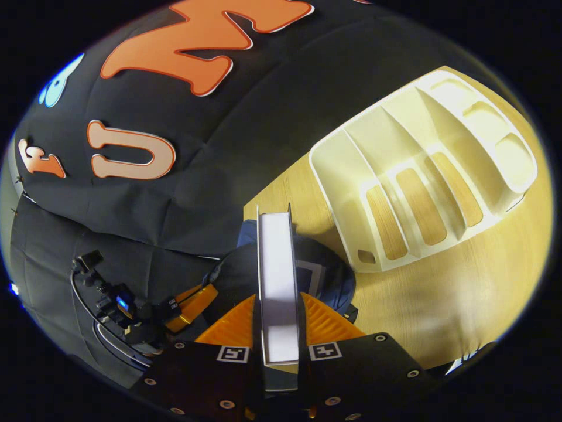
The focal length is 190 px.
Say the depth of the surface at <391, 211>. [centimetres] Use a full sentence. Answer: The camera sees the surface at <391, 211> at a depth of 34.6 cm.
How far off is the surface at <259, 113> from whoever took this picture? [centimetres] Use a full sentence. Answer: Along the camera's viewing axis, the surface at <259, 113> is 40.9 cm out.
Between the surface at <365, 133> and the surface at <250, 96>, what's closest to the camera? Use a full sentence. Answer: Of the surface at <365, 133> and the surface at <250, 96>, the one in front from the camera's view is the surface at <365, 133>.
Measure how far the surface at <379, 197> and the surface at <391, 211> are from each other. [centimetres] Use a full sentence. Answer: Taking depth into account, the surface at <379, 197> and the surface at <391, 211> are 4.8 cm apart.
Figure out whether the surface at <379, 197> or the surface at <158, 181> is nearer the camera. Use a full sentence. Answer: Of the surface at <158, 181> and the surface at <379, 197>, the one in front from the camera's view is the surface at <379, 197>.
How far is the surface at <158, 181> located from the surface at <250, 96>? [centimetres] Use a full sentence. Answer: Between the surface at <158, 181> and the surface at <250, 96>, the distance is 43.3 cm.
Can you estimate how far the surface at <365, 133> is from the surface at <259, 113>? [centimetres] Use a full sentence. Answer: Going straight from the surface at <259, 113> to the surface at <365, 133> covers 27.0 cm.
